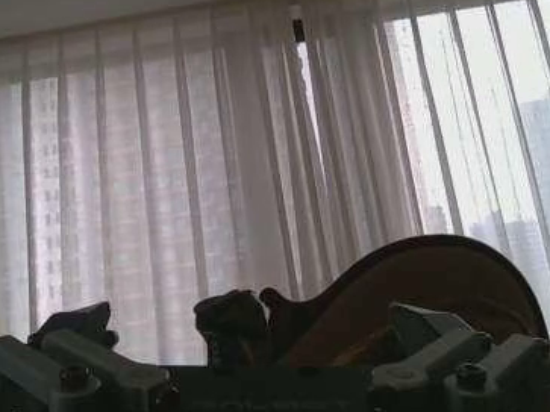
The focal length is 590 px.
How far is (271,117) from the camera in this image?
267.6 centimetres

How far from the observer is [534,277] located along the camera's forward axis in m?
2.49

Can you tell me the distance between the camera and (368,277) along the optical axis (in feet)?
6.21

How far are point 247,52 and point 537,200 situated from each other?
140.4 cm

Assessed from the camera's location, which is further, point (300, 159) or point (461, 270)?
point (300, 159)

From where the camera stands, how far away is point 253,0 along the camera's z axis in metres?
2.79

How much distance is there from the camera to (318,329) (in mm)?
1877

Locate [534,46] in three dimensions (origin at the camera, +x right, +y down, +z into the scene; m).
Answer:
(1.135, -0.706, 2.674)

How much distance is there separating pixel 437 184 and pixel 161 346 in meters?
1.36

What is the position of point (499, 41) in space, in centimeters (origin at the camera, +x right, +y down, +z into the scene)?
(99.0, -73.2, 268.5)

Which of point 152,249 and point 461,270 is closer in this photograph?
point 461,270

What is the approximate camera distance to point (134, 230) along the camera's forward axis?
2606mm

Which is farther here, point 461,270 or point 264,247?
point 264,247

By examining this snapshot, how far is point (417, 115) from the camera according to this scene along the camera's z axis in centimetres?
265.8

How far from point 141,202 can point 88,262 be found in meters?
0.36

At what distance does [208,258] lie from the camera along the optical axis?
2.57 meters

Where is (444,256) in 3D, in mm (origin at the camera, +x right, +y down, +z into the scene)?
(517, 154, 1881)

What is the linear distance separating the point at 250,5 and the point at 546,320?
1.87m

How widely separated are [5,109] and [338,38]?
1.63m

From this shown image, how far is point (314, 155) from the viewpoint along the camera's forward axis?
2.64 meters

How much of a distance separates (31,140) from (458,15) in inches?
81.15
